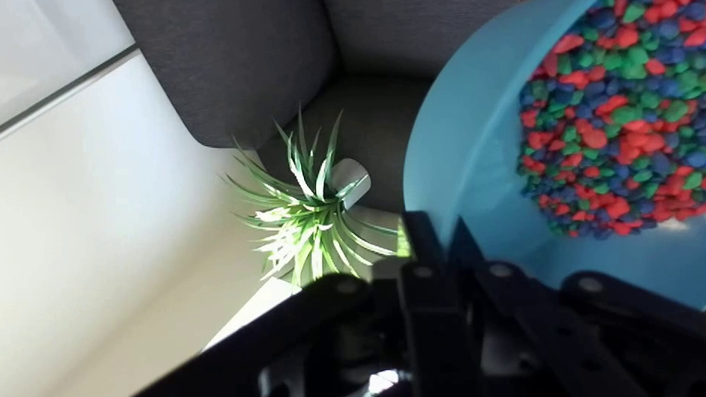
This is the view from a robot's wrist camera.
Need depth of point (302, 377) from the camera. (in m) Roughly is fine. Leave out the unit.

0.1

Depth reading at point (385, 52) (m)? Roughly is fine. Leave out the unit.

1.5

Is point (238, 139) nearer the camera than point (201, 25) is?

No

Estimate the distance between the camera and point (81, 328). (in m) Roughly is fine. Leave out the unit.

1.3

If you measured straight from point (238, 139) to point (60, 255) with a ruler, what would you get (m)? Roughly is fine. Leave out the unit.

0.5

Let me check the distance from point (302, 377) to point (201, 25). (in m) Roughly is fine. Leave out the unit.

1.3

